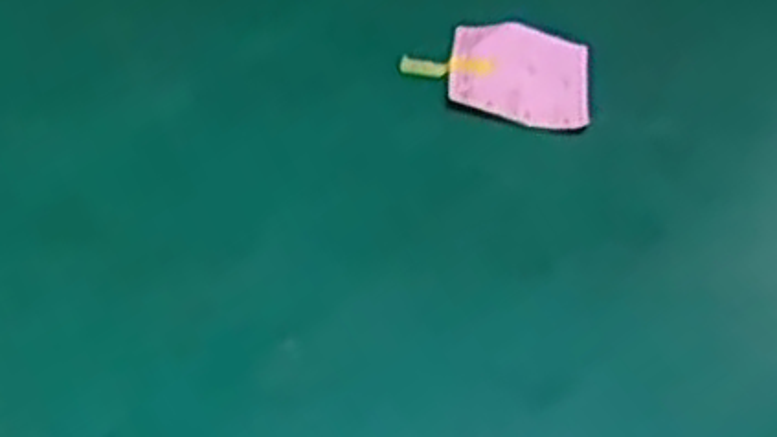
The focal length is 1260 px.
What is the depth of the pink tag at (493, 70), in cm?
76.1
